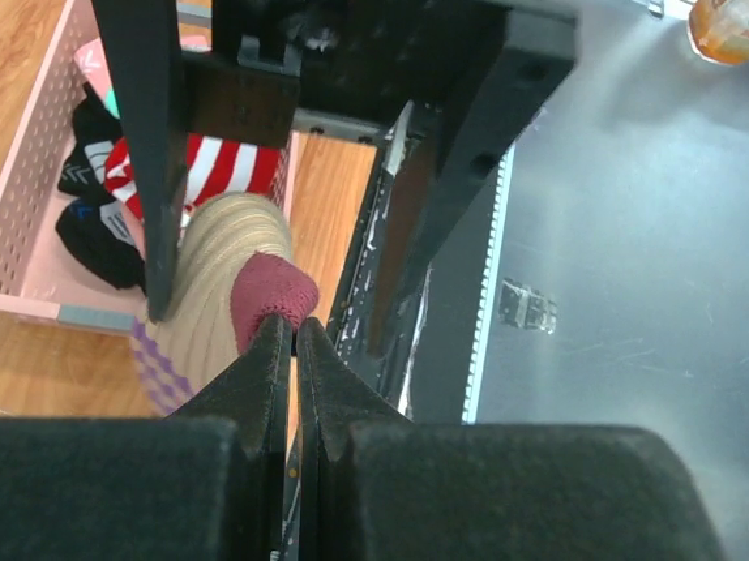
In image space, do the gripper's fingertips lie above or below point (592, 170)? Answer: Below.
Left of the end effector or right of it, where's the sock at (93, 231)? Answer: Left.
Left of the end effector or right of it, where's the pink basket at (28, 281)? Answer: Left.
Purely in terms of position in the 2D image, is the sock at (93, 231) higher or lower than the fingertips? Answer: Higher.
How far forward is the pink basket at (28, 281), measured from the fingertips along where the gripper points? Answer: 19 cm.
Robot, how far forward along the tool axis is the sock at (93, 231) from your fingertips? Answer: 21 cm.
